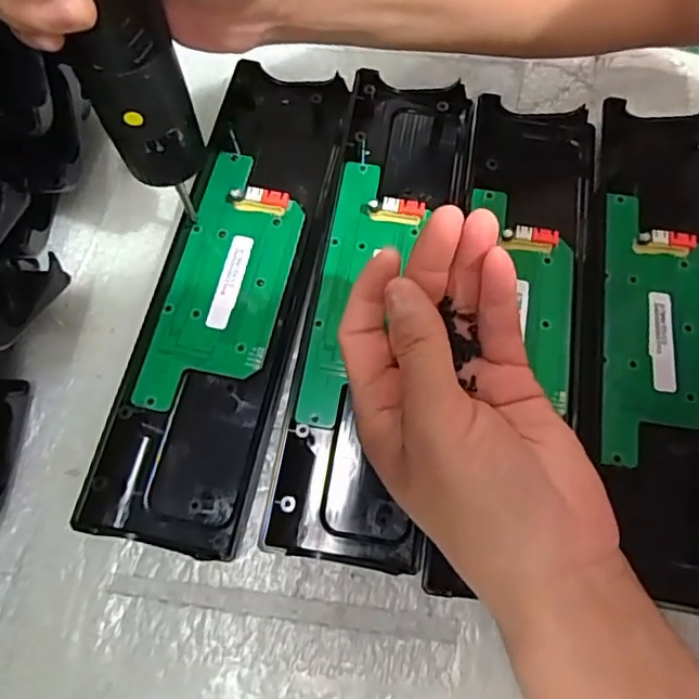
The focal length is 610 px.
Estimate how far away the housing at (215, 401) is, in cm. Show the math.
Edge pixels: (306, 81), (149, 546)
Real span ≈ 24.6 cm
Span in pixels = √((306 − 149)² + (546 − 81)²) = 491 px
Distance from the camera = focal length × real span / span in pixels = 610 × 24.6 / 491 = 30.6 cm
